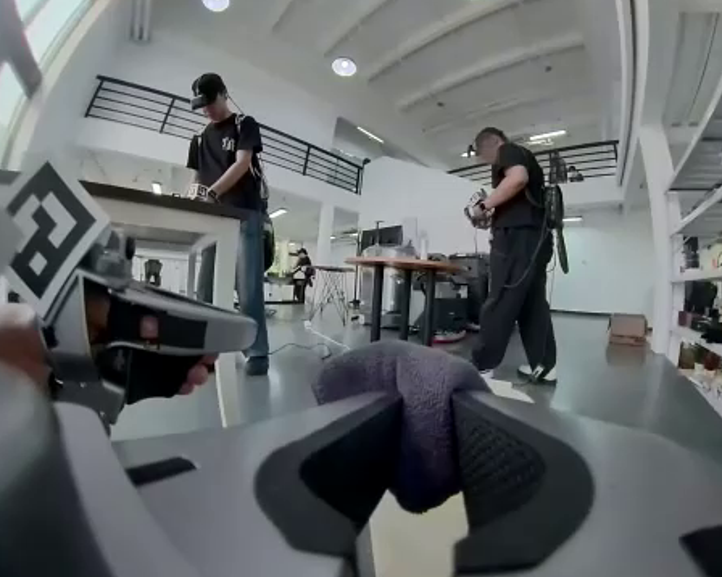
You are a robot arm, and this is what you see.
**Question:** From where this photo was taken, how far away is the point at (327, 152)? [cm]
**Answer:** about 558.2 cm

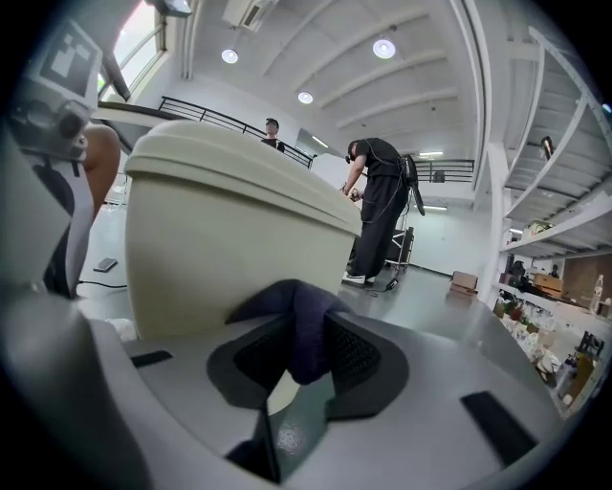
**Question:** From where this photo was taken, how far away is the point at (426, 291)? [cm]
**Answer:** about 139.8 cm

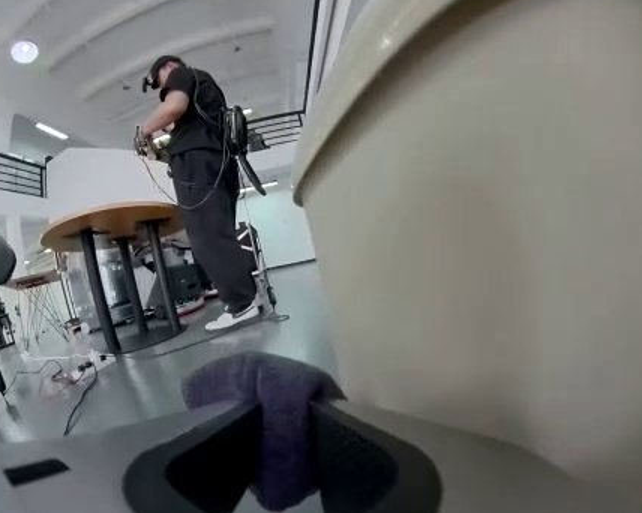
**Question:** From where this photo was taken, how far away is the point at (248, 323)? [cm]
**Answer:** about 118.7 cm

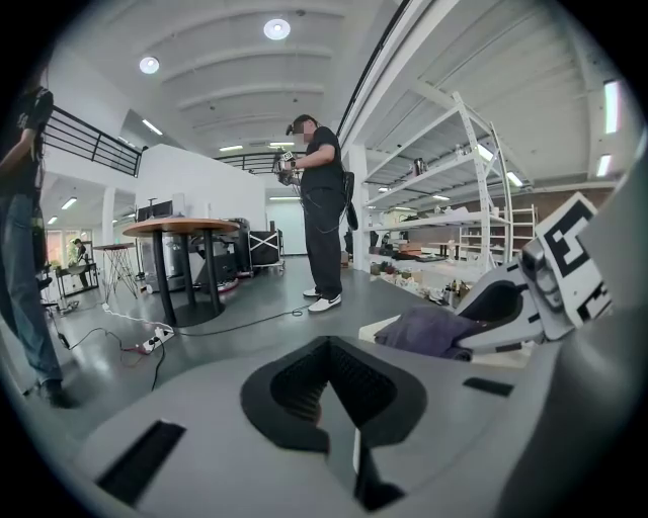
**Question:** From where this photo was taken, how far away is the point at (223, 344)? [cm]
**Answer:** about 73.6 cm

